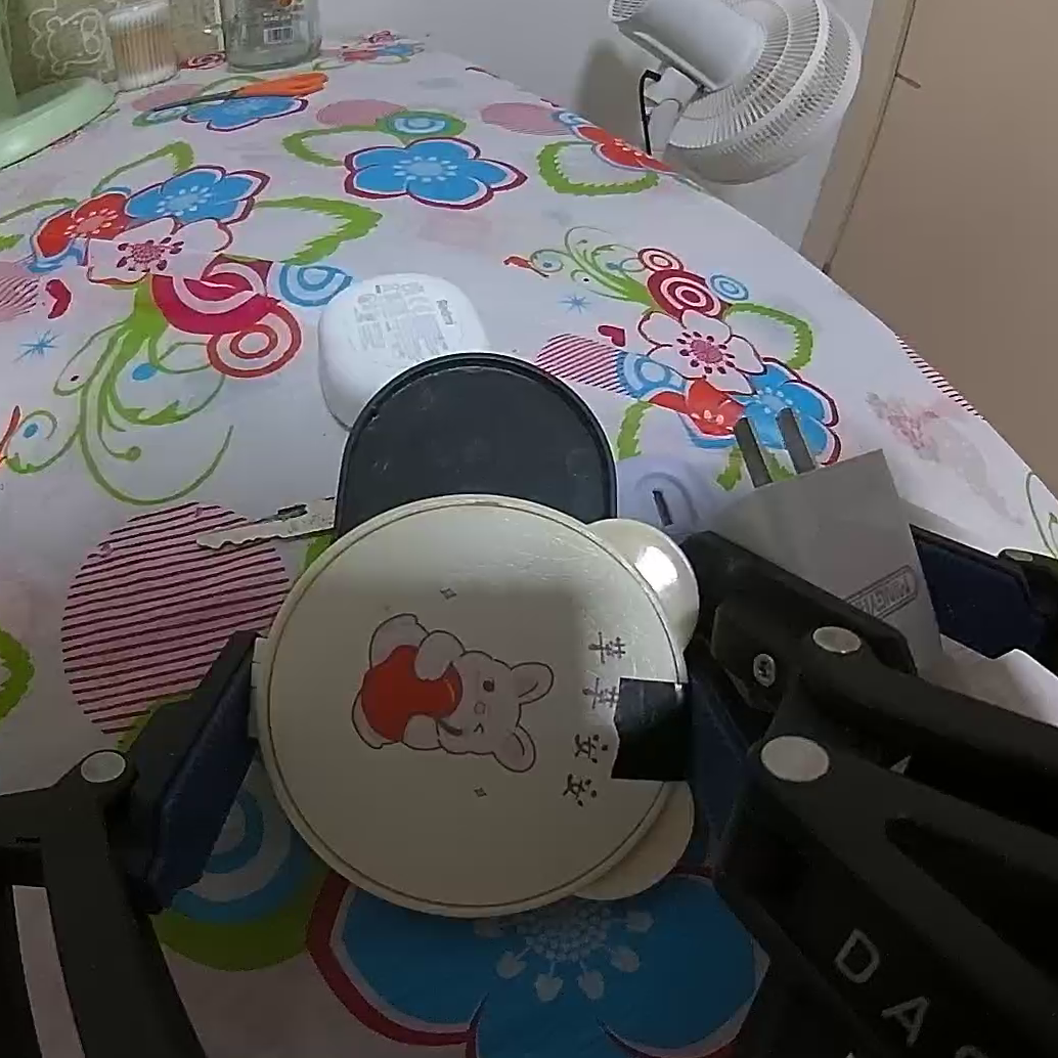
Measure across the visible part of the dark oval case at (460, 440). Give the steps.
Real size ≈ 5.4 cm
Edge pixels: (344, 447), (604, 433)
Apparent size = √((604 − 344)² + (447 − 433)²) = 260 px
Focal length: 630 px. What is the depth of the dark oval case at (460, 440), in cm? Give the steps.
Distance from the camera = focal length × real size / apparent size = 630 × 5.4 / 260 = 13.1 cm
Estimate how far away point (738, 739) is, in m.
0.08
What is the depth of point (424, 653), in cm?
10.1
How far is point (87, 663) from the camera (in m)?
0.12
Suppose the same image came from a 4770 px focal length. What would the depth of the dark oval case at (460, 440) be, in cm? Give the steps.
Distance from the camera = focal length × real size / apparent size = 4770 × 5.4 / 260 = 99.1 cm
